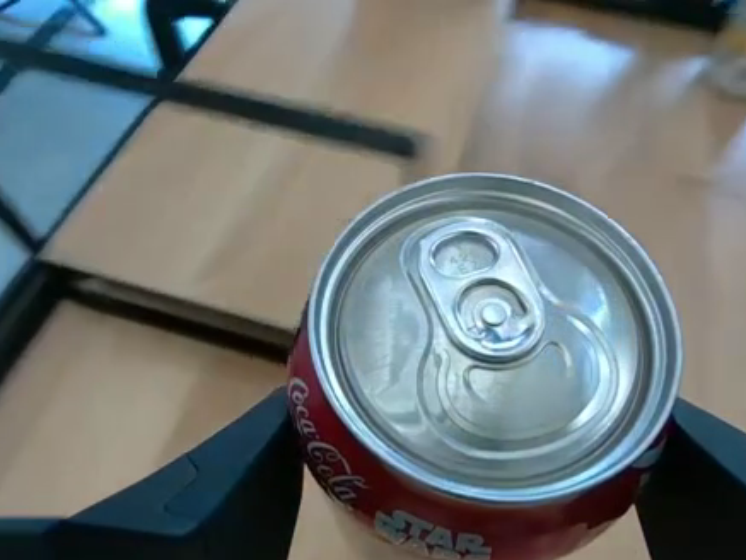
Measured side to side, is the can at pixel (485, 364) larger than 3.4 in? no
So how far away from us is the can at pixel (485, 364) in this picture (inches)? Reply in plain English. It's roughly 3.0 in from the lens.
